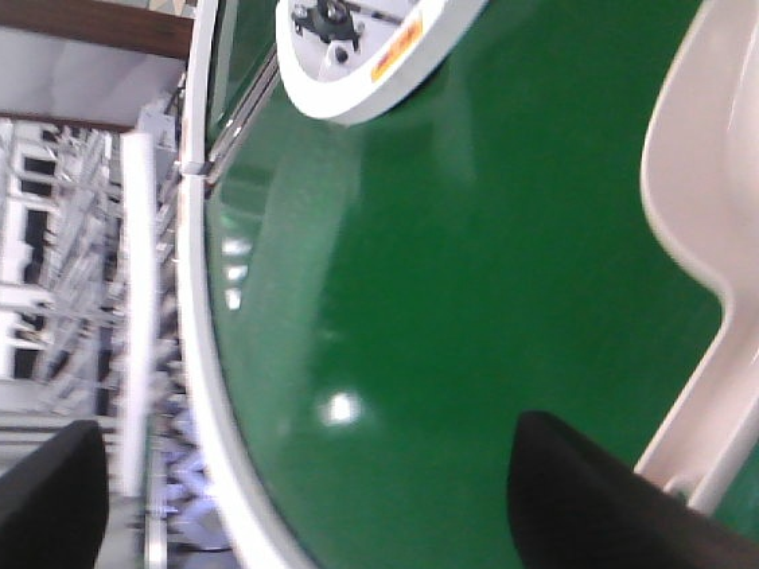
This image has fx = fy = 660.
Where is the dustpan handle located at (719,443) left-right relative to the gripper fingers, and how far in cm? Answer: 16.0 cm right
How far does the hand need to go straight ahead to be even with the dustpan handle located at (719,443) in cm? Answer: 11.8 cm
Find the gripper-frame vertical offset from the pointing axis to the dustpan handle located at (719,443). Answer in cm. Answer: 7.8 cm down
